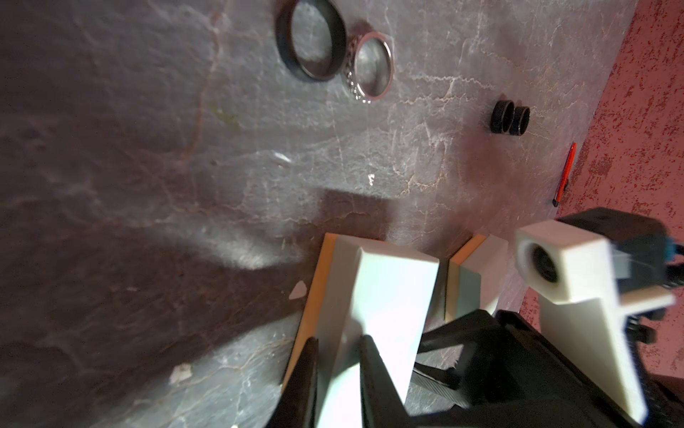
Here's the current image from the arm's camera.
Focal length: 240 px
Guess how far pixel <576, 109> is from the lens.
35.4 centimeters

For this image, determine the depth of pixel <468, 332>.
16.1 centimeters

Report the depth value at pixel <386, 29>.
9.9 centimeters

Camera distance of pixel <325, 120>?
9.2 centimeters

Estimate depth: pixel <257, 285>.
9.3 centimeters

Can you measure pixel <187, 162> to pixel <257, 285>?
4.9 centimeters

